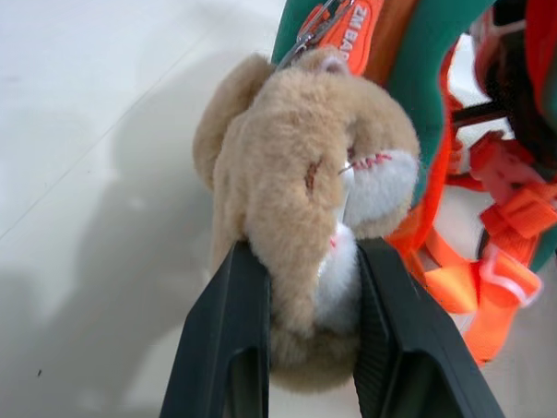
In this picture, how far from the camera is the plush toy located at x=306, y=176 in mm? Answer in a sentence.
The camera is 73 millimetres from the plush toy located at x=306, y=176.
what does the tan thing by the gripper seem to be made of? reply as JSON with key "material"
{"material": "plush fabric"}
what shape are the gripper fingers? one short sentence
They are dark, angular and taper toward the tips.
Tell me how far into the scene point x=267, y=180 sits, measured from the camera. (in mm) Answer in a sentence.
I'd say 73 millimetres.
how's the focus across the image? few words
soft overall, right side blurry
Along the viewing direction, how far away is point x=360, y=264 in mm? Tell me briefly.
73 millimetres.
In the actual world, the plush toy located at x=306, y=176 is how far from point x=239, y=119 in mm? Tell me briefly.
Close to 28 millimetres.
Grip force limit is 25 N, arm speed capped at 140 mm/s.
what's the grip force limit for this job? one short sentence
The grip force limit is 25 N.
